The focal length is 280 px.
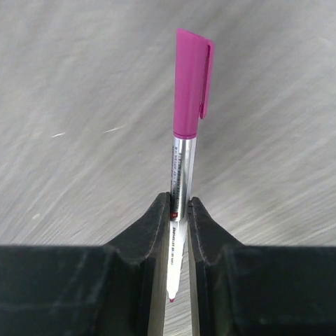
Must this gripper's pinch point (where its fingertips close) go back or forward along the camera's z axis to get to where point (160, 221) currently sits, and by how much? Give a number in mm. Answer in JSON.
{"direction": "back", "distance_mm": 46}

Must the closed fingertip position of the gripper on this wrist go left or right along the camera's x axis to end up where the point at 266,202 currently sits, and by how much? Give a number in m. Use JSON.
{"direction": "right", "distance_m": 0.058}

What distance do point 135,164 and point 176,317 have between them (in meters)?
0.158

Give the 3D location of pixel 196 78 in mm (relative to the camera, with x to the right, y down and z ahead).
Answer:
(11, -35, 106)

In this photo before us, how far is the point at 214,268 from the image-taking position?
0.044 m

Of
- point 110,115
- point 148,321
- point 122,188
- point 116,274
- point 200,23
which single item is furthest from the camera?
point 122,188

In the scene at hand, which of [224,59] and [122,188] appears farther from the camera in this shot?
[122,188]

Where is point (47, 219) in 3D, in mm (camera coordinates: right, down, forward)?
(-110, 47, 256)

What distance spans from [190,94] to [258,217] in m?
0.107

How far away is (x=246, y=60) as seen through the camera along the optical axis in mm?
142

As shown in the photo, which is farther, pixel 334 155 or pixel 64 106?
pixel 64 106

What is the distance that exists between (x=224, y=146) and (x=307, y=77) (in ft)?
0.193

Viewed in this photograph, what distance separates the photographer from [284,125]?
149 millimetres

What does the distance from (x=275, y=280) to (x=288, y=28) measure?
0.444 ft

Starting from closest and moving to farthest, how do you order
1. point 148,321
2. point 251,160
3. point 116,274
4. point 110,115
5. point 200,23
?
1. point 116,274
2. point 148,321
3. point 200,23
4. point 251,160
5. point 110,115

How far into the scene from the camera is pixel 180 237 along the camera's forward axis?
159 mm

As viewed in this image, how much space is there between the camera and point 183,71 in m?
0.106

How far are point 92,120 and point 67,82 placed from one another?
1.16 inches

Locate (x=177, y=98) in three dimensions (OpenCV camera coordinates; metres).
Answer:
(0.004, -0.029, 0.113)

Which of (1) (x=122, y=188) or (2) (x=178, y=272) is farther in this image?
(1) (x=122, y=188)

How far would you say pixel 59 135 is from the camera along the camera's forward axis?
208 millimetres

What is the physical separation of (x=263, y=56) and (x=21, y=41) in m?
0.155

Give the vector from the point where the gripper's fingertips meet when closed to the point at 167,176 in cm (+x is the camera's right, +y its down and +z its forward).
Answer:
(-0.6, -1.2, 4.1)

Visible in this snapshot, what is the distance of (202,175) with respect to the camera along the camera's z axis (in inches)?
7.10

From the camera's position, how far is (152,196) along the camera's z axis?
203 millimetres

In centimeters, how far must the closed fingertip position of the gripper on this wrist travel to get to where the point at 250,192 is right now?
5.4

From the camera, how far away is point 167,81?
16.1 cm
